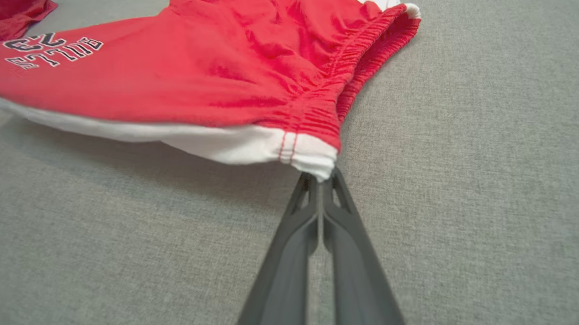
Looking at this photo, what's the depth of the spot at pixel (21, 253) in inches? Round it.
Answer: 7
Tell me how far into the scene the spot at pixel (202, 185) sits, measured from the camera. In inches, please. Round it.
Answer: 7
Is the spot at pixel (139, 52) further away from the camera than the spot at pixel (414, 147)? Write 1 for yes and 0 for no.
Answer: 1
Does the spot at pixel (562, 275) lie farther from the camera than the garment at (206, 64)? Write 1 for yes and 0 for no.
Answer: 0
